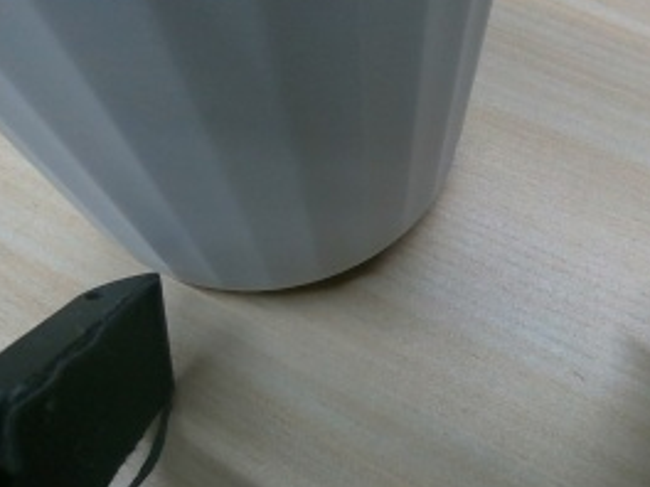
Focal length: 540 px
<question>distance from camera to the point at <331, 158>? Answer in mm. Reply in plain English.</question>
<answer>84 millimeters.</answer>
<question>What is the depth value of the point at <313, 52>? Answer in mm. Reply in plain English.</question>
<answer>The point at <313, 52> sits about 66 millimeters away.</answer>
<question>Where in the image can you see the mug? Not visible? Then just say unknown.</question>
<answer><215, 111></answer>
